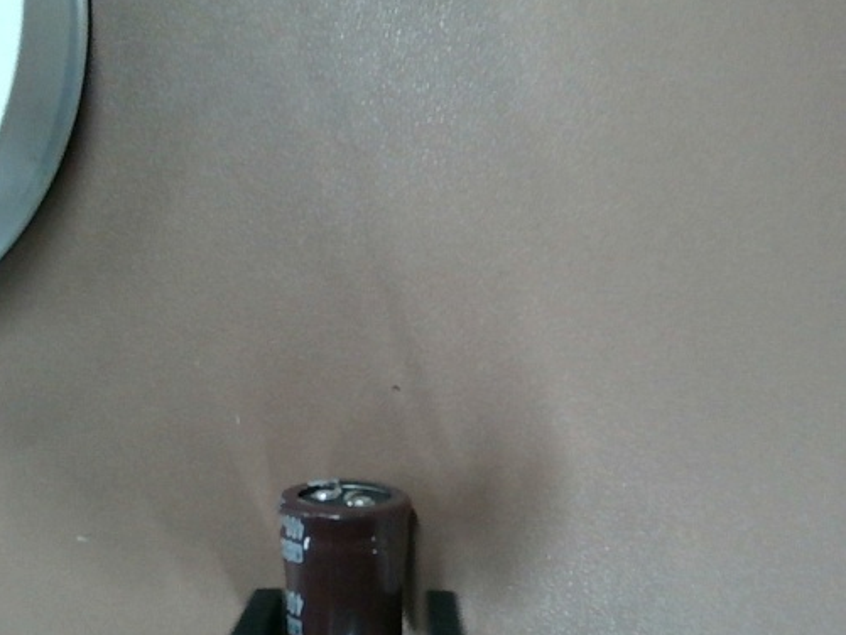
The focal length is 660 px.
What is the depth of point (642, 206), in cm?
15.0
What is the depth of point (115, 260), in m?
0.16
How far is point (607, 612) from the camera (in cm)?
16.0
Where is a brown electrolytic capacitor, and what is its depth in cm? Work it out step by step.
Position in the image: (345, 529)
Opposite edges: (286, 631), (401, 631)
Apparent span = 401 − 286 = 115 px
Real span ≈ 2.5 cm
Depth = focal length × real span ÷ apparent span = 660 × 2.5 ÷ 115 = 14.3 cm
